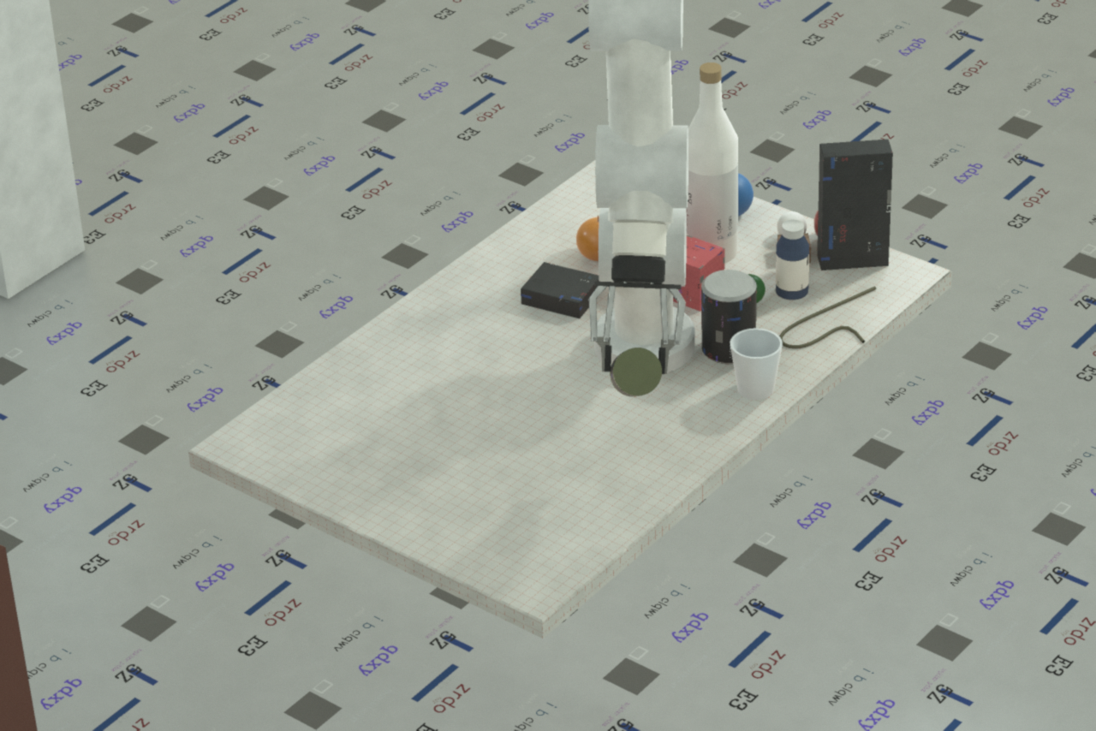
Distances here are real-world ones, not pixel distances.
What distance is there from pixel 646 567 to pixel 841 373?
0.892 m

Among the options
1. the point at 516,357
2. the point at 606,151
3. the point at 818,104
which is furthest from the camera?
the point at 818,104

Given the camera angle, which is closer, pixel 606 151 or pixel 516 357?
pixel 606 151

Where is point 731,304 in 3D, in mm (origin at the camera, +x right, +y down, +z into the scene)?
(245, -82, 4106)

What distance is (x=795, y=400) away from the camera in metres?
4.097

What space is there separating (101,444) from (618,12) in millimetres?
1819

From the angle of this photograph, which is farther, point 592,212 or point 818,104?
point 818,104

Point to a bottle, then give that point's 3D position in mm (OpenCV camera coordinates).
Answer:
[792, 262], at (338, -143, 4251)

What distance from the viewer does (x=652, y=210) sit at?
3.839m

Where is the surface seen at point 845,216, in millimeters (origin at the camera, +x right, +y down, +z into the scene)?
(415, -209, 4294)

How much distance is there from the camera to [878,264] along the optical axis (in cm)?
434.5

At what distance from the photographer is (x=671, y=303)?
13.592ft

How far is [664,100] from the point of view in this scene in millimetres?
3832

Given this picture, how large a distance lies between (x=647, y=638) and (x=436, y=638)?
13.10 inches

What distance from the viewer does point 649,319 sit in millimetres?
4128

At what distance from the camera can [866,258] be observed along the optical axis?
433.8cm

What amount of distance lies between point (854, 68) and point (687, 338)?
2193 mm

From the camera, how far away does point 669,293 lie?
4.125 metres
